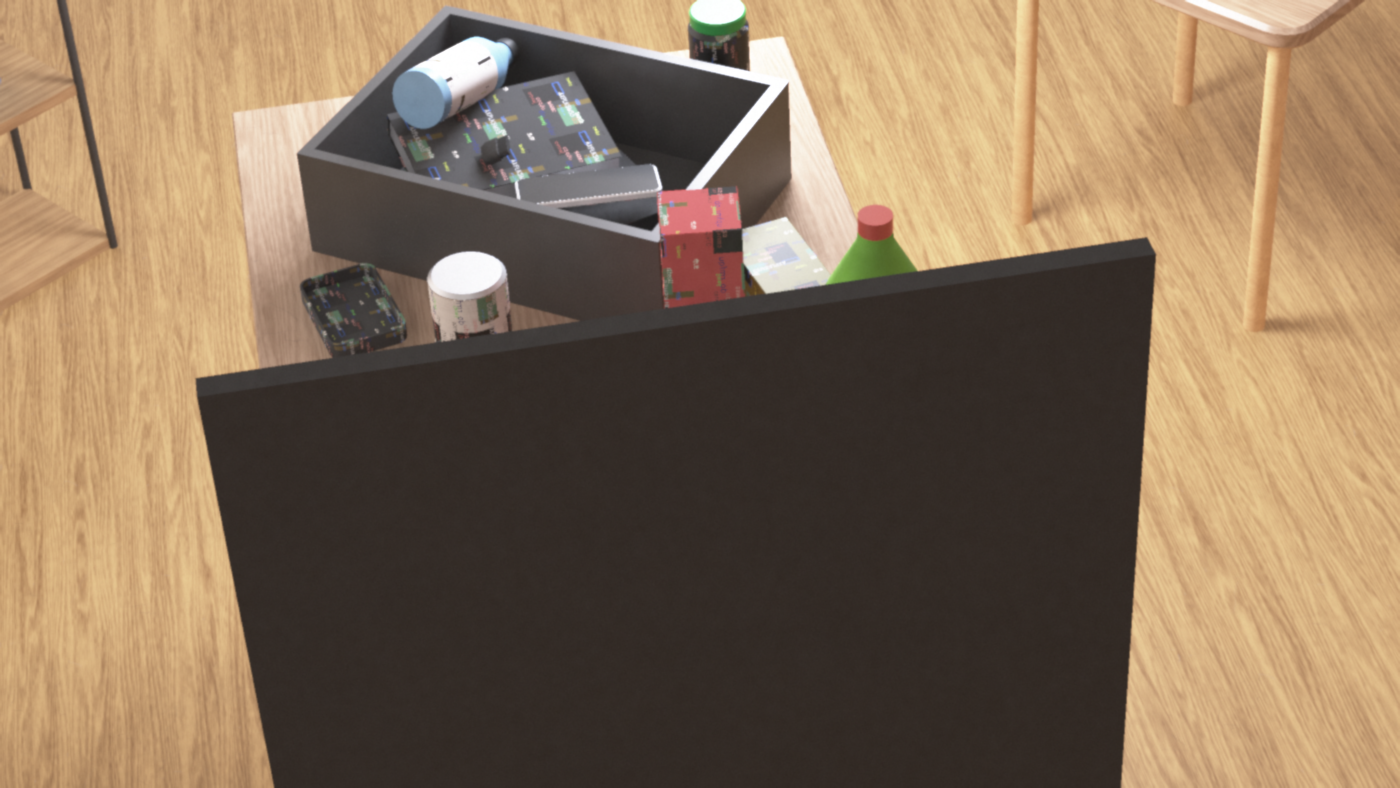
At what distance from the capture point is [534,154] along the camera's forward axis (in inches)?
115.12

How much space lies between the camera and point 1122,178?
406.5 cm

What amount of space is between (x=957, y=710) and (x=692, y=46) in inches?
41.73

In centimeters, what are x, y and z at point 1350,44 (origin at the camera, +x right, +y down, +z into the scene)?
(96.5, -51.8, 430.7)

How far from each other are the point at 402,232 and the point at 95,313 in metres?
1.174

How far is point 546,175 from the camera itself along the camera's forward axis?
9.542 ft

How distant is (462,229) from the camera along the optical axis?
111.70 inches

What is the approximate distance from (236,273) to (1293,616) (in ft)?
4.992

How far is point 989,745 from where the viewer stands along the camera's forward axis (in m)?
2.188

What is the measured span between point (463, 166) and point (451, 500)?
3.319ft

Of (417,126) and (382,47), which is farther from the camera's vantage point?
(382,47)

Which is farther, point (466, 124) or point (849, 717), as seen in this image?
point (466, 124)

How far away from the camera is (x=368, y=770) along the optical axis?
2084 mm

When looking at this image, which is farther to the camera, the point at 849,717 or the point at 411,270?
the point at 411,270

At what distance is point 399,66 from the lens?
2998 mm

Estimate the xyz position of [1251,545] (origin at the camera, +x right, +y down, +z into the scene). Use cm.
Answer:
(65.7, 18.1, 346.1)

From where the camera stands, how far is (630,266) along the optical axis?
108.92 inches

